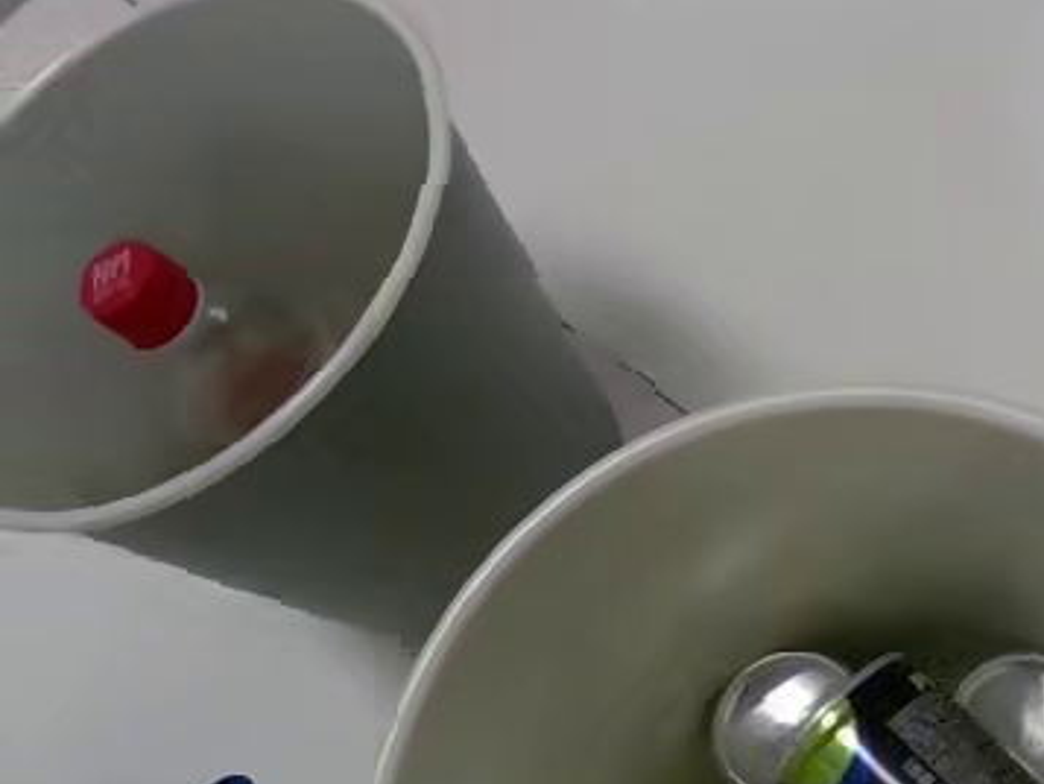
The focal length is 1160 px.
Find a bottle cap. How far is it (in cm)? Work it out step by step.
Location: (133, 294)
Edge pixels: (113, 332), (165, 254)
Apparent size = sqrt((165 - 113)**2 + (332 - 254)**2) = 94 px
Real size ~ 3.1 cm
Distance = focal length * real size / apparent size = 1160 * 3.1 / 94 = 38.3 cm
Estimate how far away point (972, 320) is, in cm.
51.8
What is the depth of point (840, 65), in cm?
60.7
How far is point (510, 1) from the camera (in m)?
0.700
